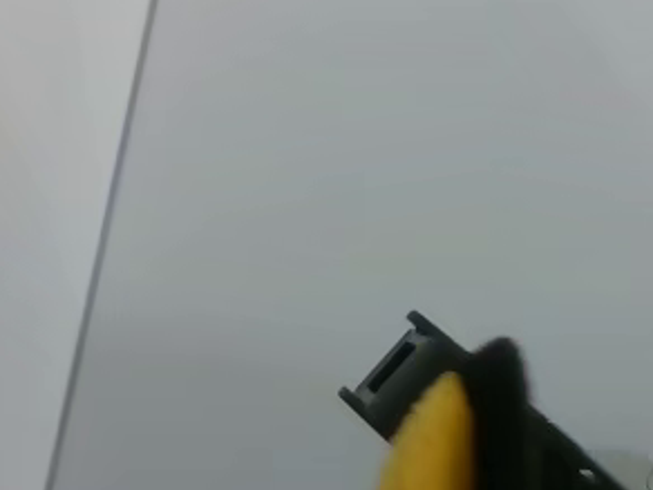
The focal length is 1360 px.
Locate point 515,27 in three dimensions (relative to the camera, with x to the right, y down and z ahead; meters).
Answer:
(0.123, -0.141, 0.905)

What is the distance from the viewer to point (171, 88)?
0.926 m

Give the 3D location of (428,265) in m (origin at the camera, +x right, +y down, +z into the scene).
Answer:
(0.066, 0.013, 0.881)

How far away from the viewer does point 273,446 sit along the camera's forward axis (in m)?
0.871

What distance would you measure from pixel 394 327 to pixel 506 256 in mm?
85

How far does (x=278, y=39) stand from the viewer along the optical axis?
92.4cm

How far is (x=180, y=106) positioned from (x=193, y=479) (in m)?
0.250

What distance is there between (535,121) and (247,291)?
0.713ft

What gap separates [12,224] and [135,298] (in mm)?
121

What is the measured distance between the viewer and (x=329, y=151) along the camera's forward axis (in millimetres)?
905

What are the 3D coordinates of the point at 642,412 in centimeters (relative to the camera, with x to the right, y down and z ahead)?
(19.8, 10.5, 84.7)

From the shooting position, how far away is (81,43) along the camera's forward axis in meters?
0.861

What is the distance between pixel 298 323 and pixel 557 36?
0.251 meters

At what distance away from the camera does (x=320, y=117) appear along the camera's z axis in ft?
2.988

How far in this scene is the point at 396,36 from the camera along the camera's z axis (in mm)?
914

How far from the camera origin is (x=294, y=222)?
89.9cm

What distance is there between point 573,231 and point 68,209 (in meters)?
0.321

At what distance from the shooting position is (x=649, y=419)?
846 millimetres
